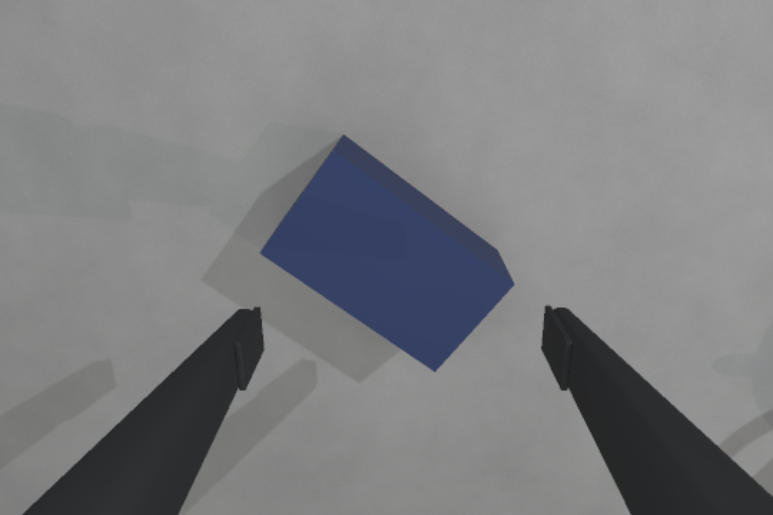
Operator: Fingertip proximity: the point at 534,351 or the block?
1. the point at 534,351 2. the block
Robot: 2.
Operator: to point at the point at 392,193 how must the gripper move in left right and up down
1. left: 0.3 centimeters, up: 2.4 centimeters 2. left: 0.3 centimeters, down: 2.4 centimeters
Robot: 1.
Operator: What is the remaining forward travel for the fingers to reach the point at 392,193?
1. 5.4 centimeters 2. 2.9 centimeters
Robot: 1.
Operator: What's the approach-axis offset to the point at 329,285 from the fingertips?
1. 5.4 centimeters 2. 11.4 centimeters
Robot: 1.
Operator: Would the tool's pointing direction hit within 5 centimeters of the point at 329,285?
1. No 2. Yes
Robot: 2.
